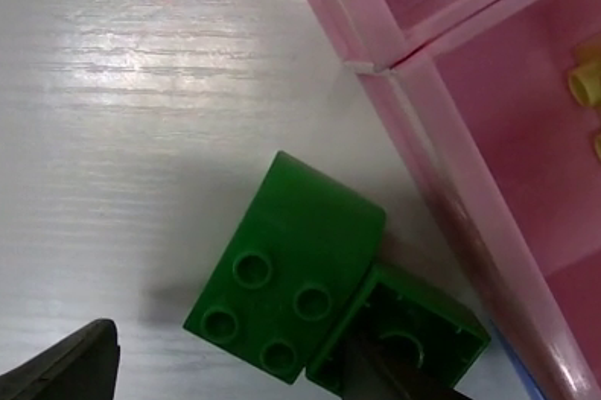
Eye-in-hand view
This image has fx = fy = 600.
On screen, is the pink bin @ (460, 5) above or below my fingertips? In the image, the pink bin @ (460, 5) is above the fingertips.
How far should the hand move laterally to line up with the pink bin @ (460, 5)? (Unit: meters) Roughly 0.03 meters to the right.
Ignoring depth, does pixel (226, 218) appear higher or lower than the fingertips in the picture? In the picture, pixel (226, 218) appears higher than the fingertips.
